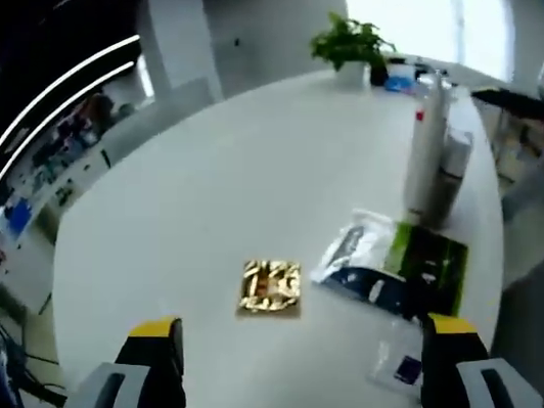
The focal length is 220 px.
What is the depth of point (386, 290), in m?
0.19
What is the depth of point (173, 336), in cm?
7.7
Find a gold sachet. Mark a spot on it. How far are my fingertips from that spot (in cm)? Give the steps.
Where the fingertips would meet: at (291, 310), depth ≈ 12.4 cm
Gold sachet: at (272, 285), depth ≈ 21.6 cm
Ahead = object depth − fingertip depth = 21.6 − 12.4 = 9.2 cm
Right of the fingertips ≈ -2.1 cm
Down from the fingertips ≈ 1.0 cm
Distance = √(ahead² + right² + down²) = √(9.2² + (-2.1)² + 1.0²) = 9.5 cm
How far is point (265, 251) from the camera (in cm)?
24.8
